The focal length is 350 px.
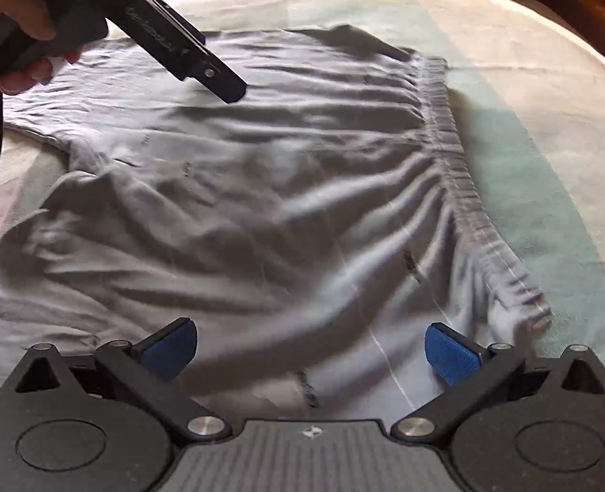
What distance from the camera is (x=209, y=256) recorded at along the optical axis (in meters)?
0.18

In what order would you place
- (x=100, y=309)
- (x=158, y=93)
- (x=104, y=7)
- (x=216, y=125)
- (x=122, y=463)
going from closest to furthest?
(x=122, y=463) < (x=104, y=7) < (x=100, y=309) < (x=216, y=125) < (x=158, y=93)

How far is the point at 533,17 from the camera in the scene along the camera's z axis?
382 mm

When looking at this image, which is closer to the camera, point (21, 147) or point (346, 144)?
point (346, 144)

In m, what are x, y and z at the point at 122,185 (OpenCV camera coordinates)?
(-0.115, -0.038, 0.205)

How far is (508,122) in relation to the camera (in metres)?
0.24

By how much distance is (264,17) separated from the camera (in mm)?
347

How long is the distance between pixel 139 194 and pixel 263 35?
0.23 meters

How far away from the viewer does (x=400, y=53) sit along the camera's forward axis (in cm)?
28.0

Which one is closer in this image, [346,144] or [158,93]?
[346,144]

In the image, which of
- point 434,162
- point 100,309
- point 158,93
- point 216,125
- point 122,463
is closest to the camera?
point 122,463

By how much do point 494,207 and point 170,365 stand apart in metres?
0.19

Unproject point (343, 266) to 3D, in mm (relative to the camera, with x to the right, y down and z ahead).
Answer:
(20, 10, 178)

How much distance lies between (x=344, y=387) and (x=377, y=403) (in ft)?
0.05

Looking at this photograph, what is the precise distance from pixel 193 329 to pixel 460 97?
10.38 inches

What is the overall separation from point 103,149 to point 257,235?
0.498 ft

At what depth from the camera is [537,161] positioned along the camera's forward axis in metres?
0.22

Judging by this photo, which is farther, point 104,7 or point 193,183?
point 193,183

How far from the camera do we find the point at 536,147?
0.22 m

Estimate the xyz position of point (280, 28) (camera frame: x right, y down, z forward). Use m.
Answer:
(-0.025, -0.230, 0.330)

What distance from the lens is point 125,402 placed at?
0.07m

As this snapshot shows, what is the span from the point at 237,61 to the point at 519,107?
0.839 feet

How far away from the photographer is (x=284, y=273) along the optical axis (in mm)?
178
